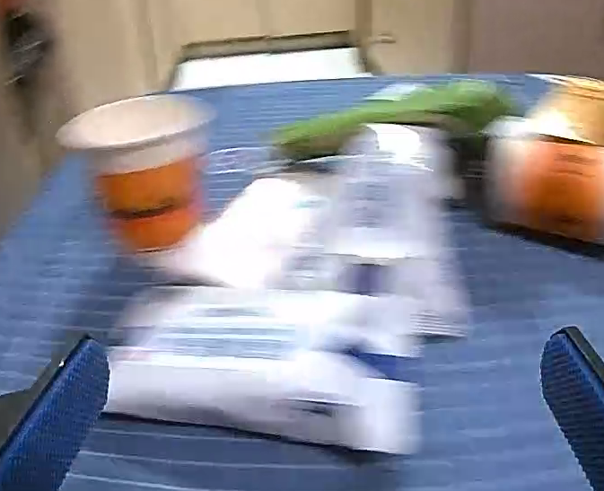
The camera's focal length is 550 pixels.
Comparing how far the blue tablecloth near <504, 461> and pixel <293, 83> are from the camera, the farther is pixel <293, 83>.
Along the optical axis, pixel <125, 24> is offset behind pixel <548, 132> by 1.007 meters.
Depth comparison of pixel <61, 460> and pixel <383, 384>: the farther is pixel <383, 384>.
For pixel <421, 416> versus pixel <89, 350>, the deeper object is pixel <421, 416>.
